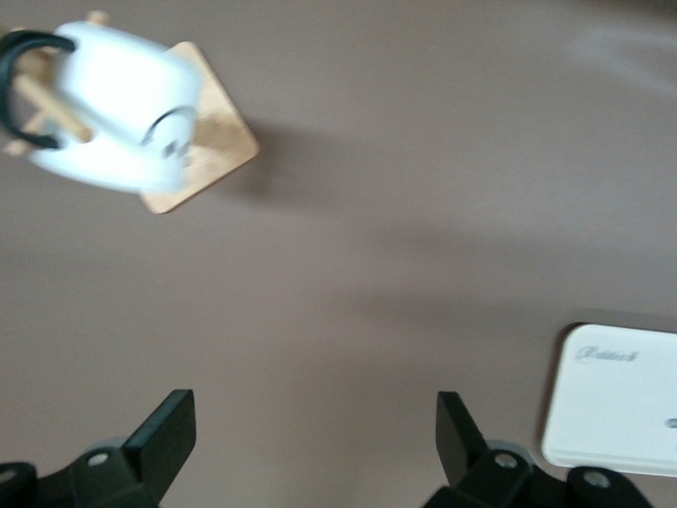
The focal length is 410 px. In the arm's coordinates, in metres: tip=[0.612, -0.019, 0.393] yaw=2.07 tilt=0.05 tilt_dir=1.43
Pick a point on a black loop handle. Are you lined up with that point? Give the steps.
Black loop handle: at (19, 41)
Spot straight below the gripper: (323, 270)
Gap right in the image ~ -0.160 m
Gap up in the image ~ 0.176 m
Image right, in the arm's axes = (cos(yaw), sin(yaw)) = (cos(2.07), sin(2.07)) = (-0.479, 0.878)
Image up, in the arm's axes = (-sin(yaw), cos(yaw)) = (-0.878, -0.479)
Move = gap right * image right + gap up * image up = -0.160 * (-0.479, 0.878) + 0.176 * (-0.878, -0.479) = (-0.078, -0.225) m
Target = tip + move = (0.612, -0.019) + (-0.078, -0.225) = (0.534, -0.244) m
Distance to move = sqrt((-0.078)**2 + (-0.225)**2) = 0.238 m
Lined up (within 0.02 m)? 0.238 >= 0.02, so no
